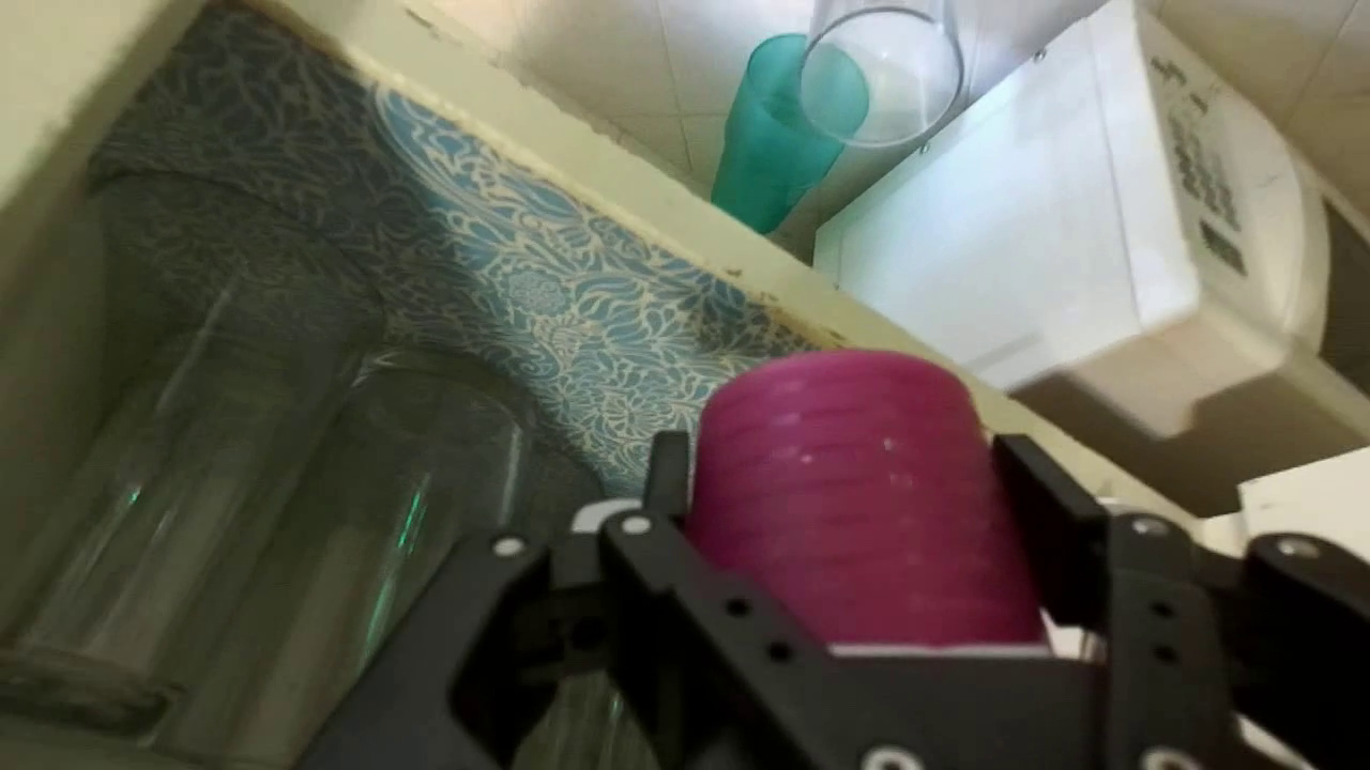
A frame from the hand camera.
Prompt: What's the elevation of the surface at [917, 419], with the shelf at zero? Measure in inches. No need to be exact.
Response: 3 in

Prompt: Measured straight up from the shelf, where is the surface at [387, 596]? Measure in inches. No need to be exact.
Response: 3 in

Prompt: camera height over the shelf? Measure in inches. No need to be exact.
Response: 6 in

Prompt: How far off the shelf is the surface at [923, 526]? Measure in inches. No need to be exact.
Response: 4 in

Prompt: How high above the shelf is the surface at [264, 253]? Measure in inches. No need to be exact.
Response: 0 in

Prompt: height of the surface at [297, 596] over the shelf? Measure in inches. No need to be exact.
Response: 4 in

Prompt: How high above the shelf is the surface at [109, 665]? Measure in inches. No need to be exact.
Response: 5 in

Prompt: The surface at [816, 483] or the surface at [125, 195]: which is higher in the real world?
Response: the surface at [816, 483]

